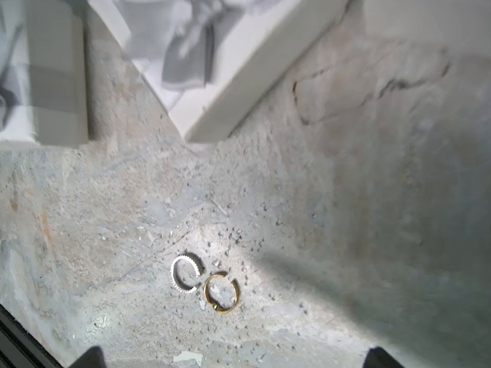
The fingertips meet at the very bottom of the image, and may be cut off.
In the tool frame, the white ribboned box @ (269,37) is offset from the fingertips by 1 cm to the right, 9 cm up and 4 cm forward.
